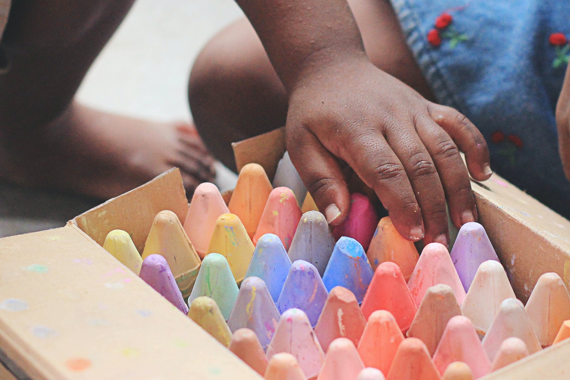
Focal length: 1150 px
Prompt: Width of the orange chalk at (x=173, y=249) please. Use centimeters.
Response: 2.4 centimeters

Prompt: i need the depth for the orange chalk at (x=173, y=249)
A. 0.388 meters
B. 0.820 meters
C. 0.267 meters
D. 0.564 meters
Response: D

